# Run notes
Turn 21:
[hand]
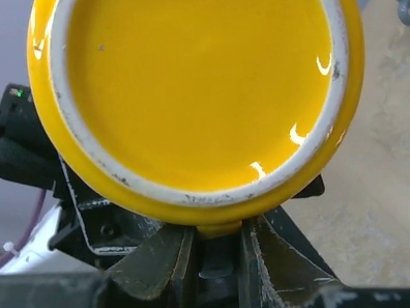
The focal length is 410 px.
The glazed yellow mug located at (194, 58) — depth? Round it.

9 cm.

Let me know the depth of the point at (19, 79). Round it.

60 cm.

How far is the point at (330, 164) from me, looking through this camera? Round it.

57 cm.

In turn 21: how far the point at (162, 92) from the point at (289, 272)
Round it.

5 cm.

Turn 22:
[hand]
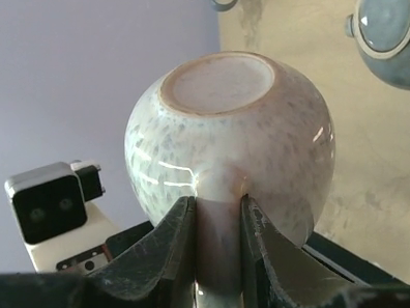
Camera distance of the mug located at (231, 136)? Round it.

15 cm.

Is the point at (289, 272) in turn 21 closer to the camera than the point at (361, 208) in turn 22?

Yes.

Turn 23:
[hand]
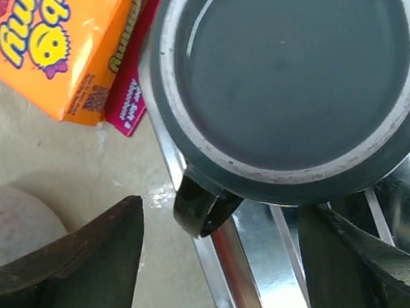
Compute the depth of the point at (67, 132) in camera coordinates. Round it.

24 cm.

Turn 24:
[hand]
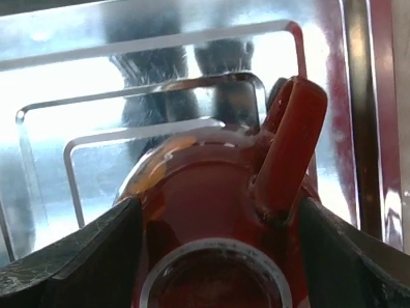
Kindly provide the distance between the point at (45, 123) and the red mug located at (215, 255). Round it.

13 cm.

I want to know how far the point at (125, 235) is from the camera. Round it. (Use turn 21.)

20 cm.

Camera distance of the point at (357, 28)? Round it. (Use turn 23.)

10 cm.

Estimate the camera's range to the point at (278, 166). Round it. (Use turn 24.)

13 cm.

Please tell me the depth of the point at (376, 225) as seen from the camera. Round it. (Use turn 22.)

40 cm.

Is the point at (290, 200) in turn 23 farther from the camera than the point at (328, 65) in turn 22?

No.

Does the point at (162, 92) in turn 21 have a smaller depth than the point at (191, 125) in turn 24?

Yes.

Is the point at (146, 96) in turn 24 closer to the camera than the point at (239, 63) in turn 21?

No.

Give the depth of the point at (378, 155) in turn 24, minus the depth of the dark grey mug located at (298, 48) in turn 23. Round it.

10 cm.

